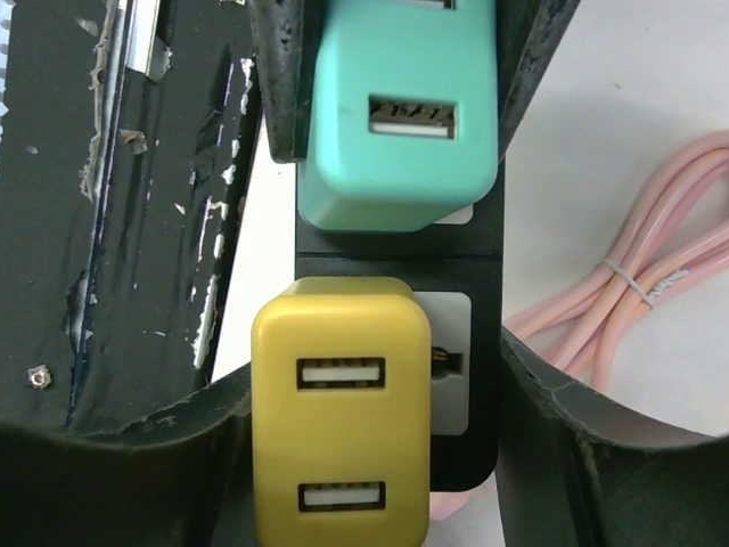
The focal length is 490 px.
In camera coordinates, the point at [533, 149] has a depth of 21.3 cm.
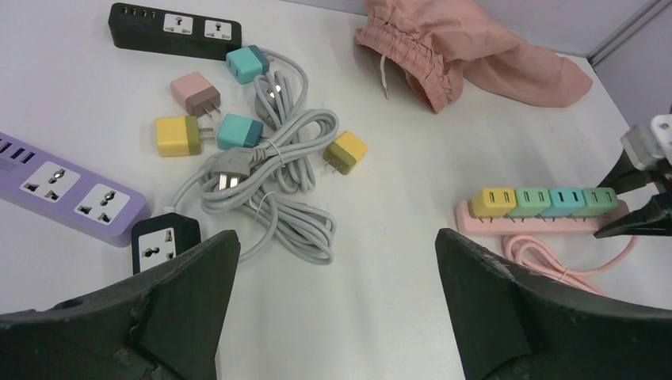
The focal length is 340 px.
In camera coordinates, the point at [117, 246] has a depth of 32.9 cm.
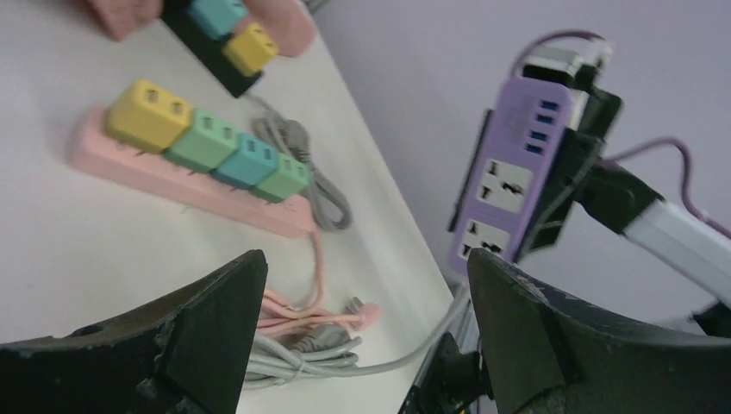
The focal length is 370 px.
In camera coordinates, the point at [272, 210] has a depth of 37.7 cm.
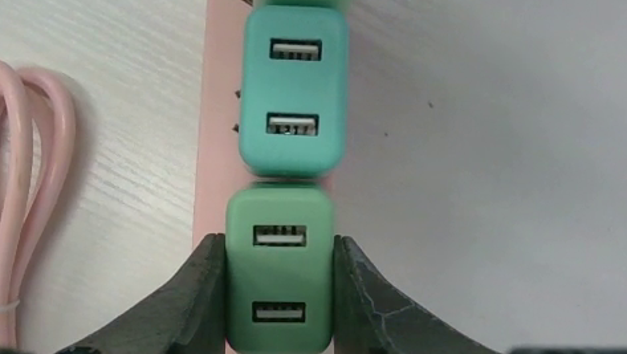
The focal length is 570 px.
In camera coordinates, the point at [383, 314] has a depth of 9.2 cm.
